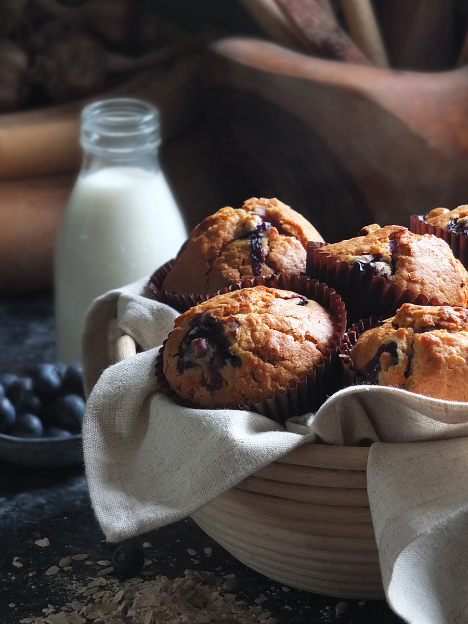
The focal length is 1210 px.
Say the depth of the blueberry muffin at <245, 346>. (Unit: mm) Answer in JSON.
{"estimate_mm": 456}
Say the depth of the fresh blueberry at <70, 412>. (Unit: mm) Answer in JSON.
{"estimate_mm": 600}
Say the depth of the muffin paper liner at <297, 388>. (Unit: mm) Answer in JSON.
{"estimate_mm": 452}
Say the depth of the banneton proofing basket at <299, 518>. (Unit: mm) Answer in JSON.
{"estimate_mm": 437}
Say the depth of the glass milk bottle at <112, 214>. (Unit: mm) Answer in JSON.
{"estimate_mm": 672}
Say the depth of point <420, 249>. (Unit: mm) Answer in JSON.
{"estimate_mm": 488}
